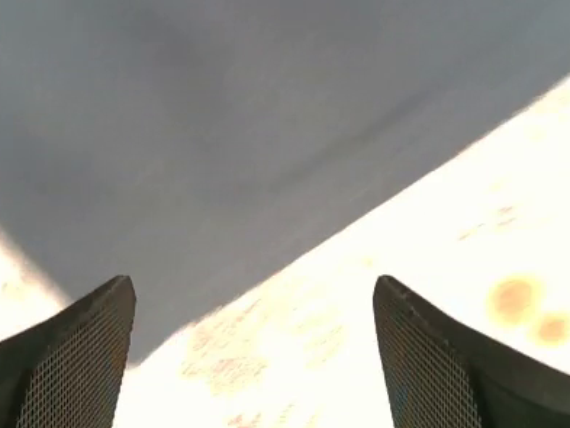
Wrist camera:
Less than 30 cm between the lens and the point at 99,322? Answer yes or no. Yes
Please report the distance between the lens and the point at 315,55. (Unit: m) I'd say 0.278 m.
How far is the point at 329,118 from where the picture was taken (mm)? About 291 mm.
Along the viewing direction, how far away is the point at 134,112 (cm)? About 26.8 cm from the camera.
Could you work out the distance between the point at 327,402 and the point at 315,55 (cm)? Somewhere around 21.1 cm.
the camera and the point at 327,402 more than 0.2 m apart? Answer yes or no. Yes
